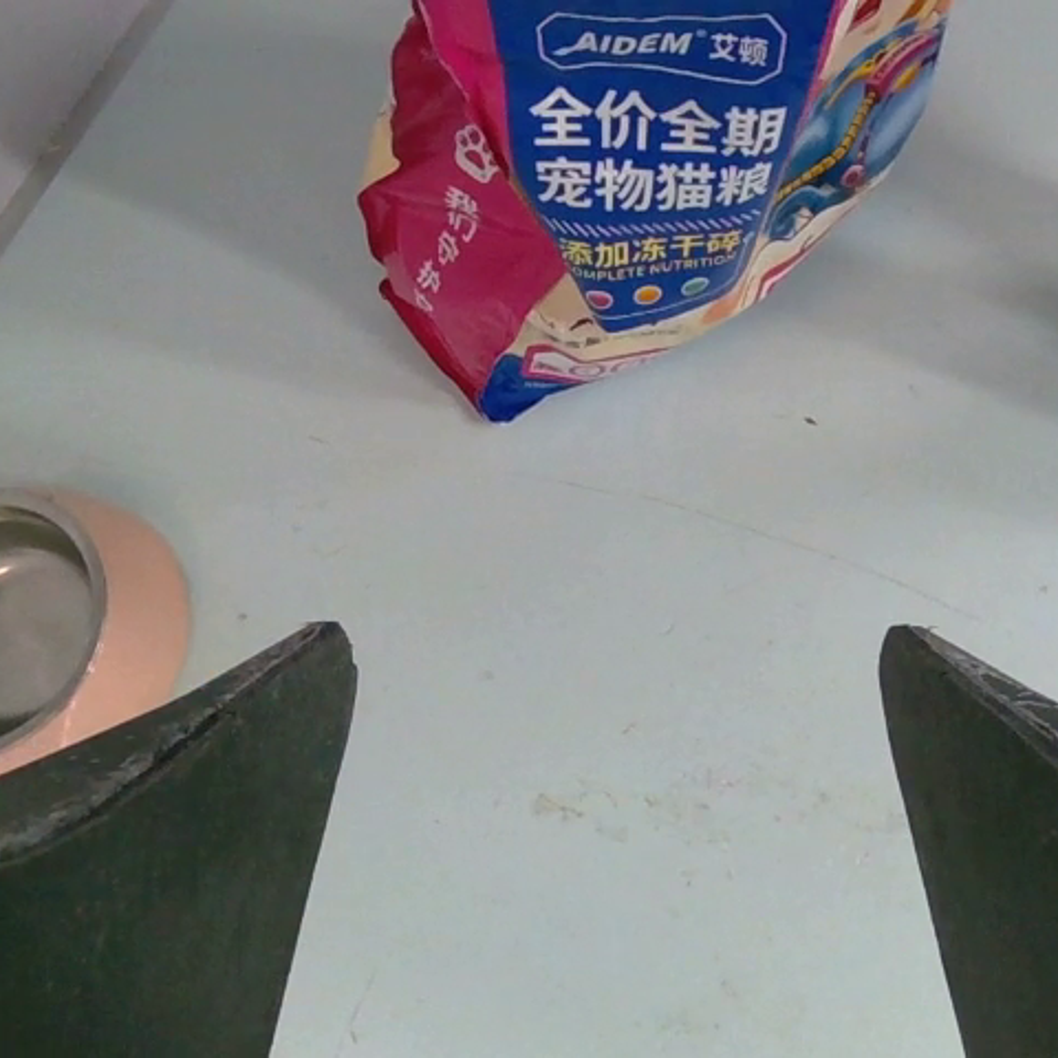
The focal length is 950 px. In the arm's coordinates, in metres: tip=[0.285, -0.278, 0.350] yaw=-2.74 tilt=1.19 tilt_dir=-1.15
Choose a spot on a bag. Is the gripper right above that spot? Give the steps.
Bag: pixel (624, 153)
Where the gripper would land: (646, 773)
Gap right in the image ≈ 0.000 m
Gap up in the image ≈ 0.188 m
Image right, in the arm's axes = (cos(yaw), sin(yaw)) = (cos(-2.74), sin(-2.74)) = (-0.920, -0.391)
Image up, in the arm's axes = (-sin(yaw), cos(yaw)) = (0.391, -0.920)
Move = gap right × image right + gap up × image up = 0.000 × (-0.920, -0.391) + 0.188 × (0.391, -0.920) = (0.074, -0.173) m
Target = tip + move = (0.285, -0.278) + (0.074, -0.173) = (0.359, -0.451) m
Distance to move = √(0.074² + (-0.173)²) = 0.188 m
Lined up (within 0.02 m)? 0.188 ≥ 0.02, so no
